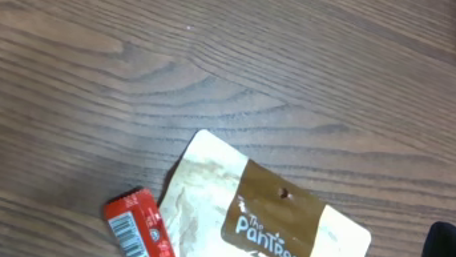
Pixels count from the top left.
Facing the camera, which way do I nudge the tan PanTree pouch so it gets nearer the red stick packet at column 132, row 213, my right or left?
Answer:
Right
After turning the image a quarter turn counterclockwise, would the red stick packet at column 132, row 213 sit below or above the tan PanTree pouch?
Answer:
Below
